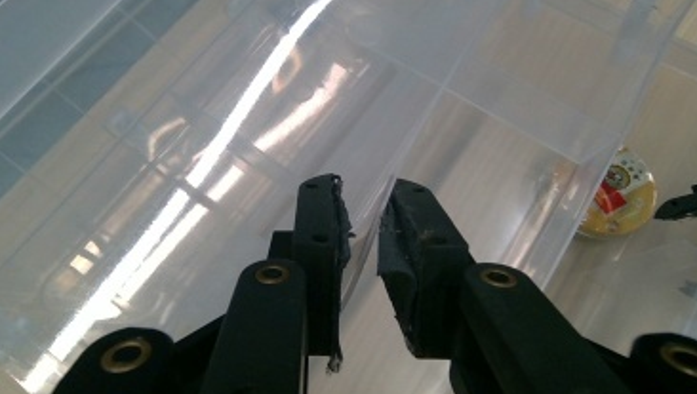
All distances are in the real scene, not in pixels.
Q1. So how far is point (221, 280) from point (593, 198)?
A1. 10.1 inches

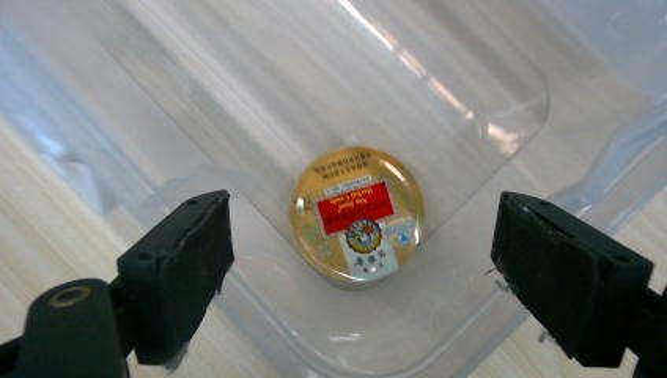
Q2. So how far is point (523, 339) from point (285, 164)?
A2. 6.8 inches

